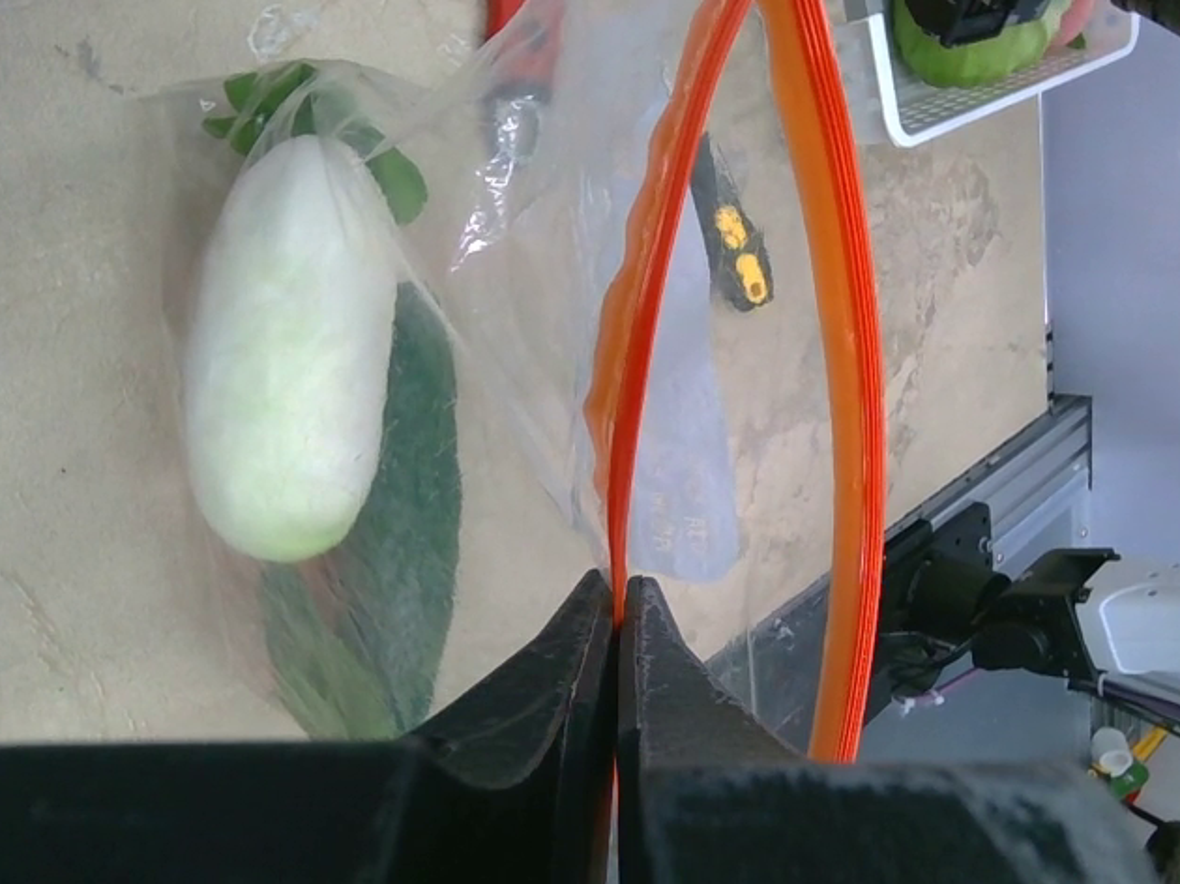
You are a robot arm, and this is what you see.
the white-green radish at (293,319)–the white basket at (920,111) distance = 39 cm
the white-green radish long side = 13 cm
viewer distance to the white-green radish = 23 cm
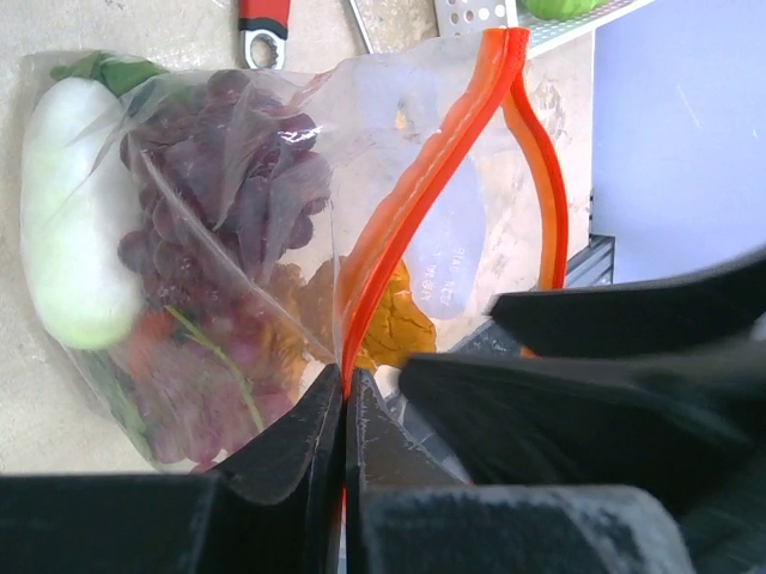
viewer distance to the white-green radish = 24 cm
